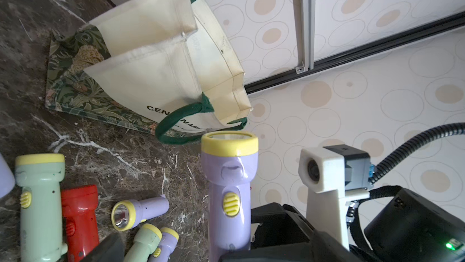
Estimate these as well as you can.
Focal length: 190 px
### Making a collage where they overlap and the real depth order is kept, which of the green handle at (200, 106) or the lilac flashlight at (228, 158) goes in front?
the lilac flashlight

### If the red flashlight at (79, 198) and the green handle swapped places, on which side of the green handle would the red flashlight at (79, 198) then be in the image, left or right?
right

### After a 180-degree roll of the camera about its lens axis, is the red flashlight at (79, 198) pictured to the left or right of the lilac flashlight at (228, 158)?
right

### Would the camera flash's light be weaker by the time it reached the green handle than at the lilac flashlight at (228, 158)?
yes

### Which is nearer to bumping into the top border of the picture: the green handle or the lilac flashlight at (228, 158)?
the green handle

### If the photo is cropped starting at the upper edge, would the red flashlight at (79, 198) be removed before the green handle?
no

